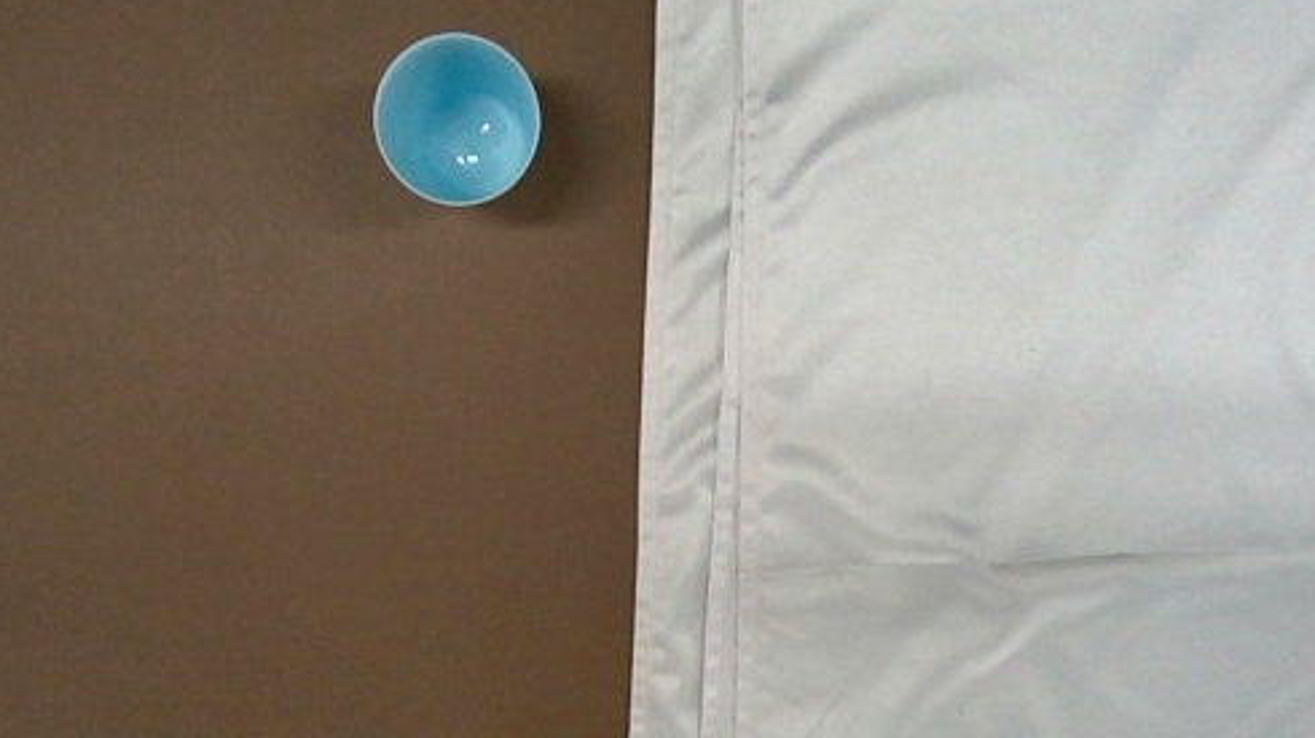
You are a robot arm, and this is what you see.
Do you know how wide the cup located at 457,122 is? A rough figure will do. 8 cm
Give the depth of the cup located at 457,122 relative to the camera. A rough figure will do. 54 cm
